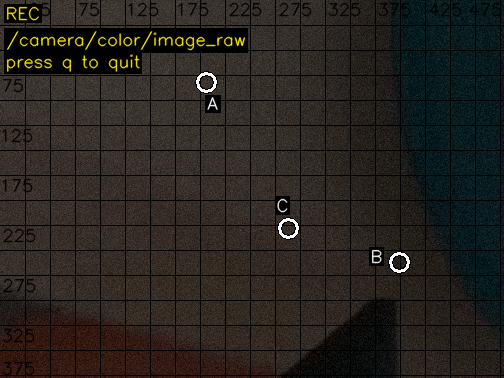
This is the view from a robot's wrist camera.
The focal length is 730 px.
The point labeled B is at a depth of 0.170 m.
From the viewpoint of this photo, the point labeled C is 0.166 m away.
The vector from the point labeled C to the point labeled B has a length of 0.027 m.
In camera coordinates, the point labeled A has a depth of 0.162 m.
